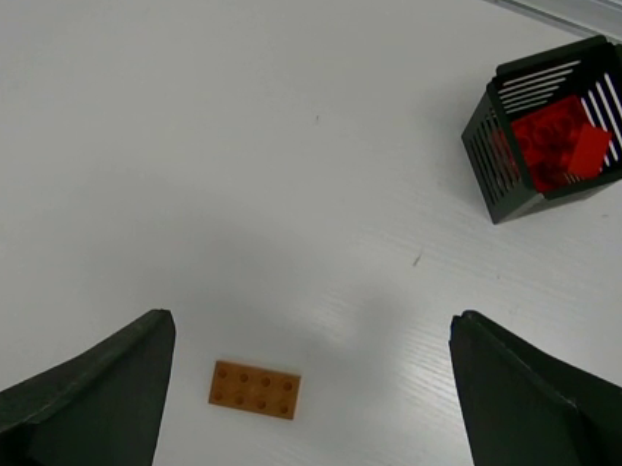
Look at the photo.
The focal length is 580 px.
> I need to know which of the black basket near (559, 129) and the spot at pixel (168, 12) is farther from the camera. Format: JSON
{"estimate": "spot at pixel (168, 12)"}
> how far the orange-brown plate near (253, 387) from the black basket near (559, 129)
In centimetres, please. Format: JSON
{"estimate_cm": 28.1}
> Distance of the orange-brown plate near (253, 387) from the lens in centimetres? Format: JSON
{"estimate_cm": 42.0}
